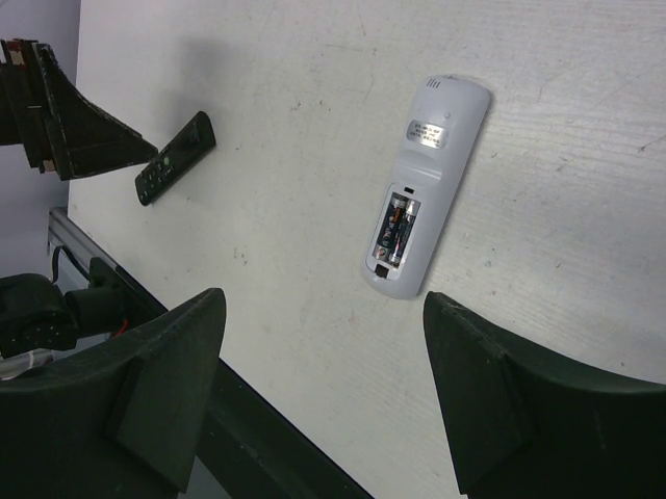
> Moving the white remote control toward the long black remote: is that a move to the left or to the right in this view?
left
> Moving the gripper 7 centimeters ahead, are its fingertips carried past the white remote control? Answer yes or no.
No
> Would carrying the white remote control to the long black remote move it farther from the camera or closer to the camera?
farther
